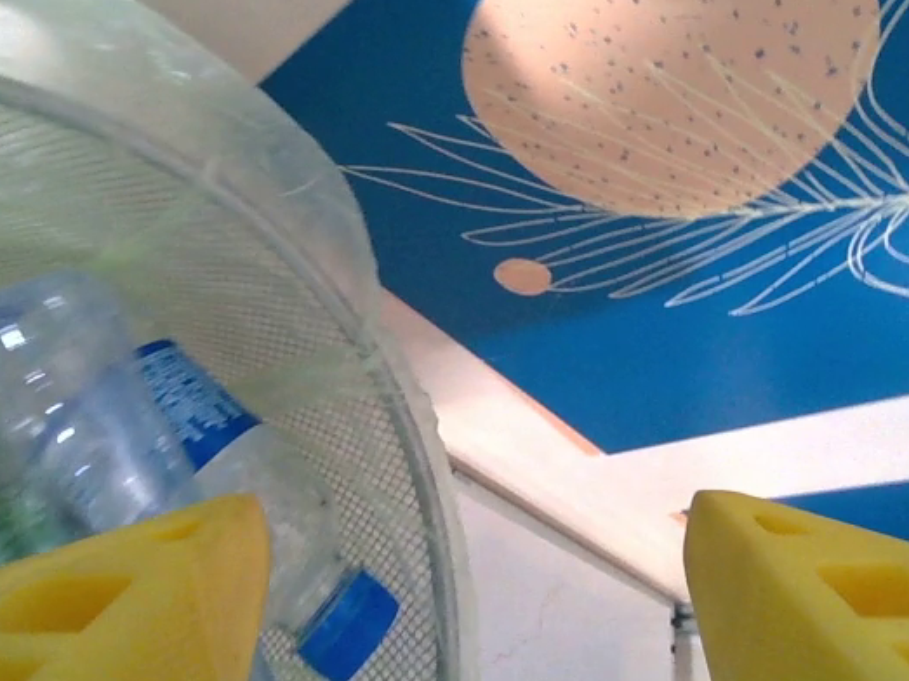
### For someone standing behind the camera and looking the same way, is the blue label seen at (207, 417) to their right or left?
Left.

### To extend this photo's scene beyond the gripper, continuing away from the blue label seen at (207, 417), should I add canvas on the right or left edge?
Right.

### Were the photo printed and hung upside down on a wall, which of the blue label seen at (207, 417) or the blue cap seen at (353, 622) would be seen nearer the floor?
The blue label.

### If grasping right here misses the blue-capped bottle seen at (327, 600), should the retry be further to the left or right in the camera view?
Left.

